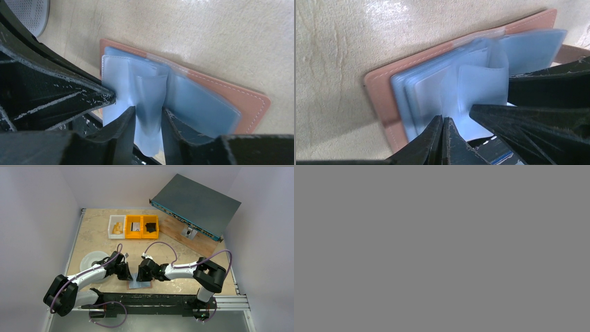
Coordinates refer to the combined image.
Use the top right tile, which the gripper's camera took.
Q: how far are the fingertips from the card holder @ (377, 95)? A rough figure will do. Roughly 0.05 meters
